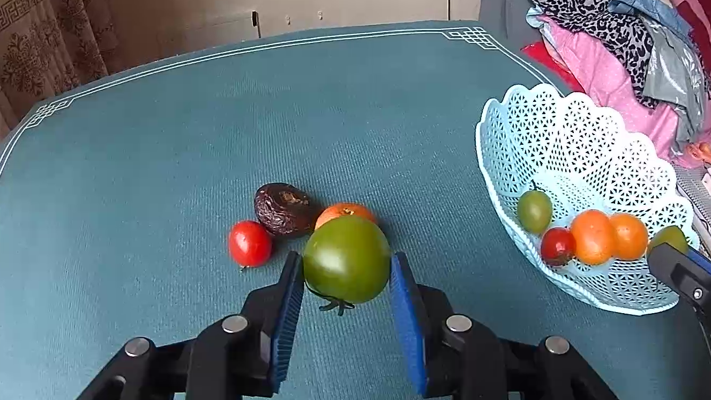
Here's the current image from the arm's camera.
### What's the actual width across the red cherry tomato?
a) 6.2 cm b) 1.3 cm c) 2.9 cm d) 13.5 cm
c)

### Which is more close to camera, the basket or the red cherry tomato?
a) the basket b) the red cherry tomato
b)

